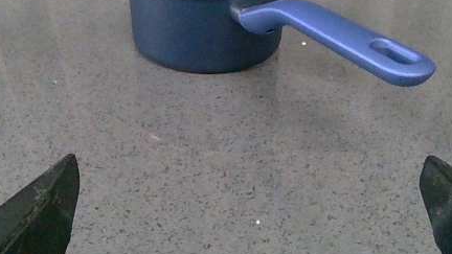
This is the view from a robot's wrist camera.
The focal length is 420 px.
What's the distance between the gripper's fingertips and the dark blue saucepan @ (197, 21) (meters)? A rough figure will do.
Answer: 0.27 meters
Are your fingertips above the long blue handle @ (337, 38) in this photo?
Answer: no
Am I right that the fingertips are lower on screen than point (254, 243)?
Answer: no
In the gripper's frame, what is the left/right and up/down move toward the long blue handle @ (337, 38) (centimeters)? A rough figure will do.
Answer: 7 centimeters to the right and 4 centimeters down
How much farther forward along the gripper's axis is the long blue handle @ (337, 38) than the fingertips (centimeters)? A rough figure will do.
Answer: 15 centimeters
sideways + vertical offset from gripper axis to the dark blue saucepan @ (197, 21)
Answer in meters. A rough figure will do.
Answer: 0.02 meters to the left and 0.07 meters down
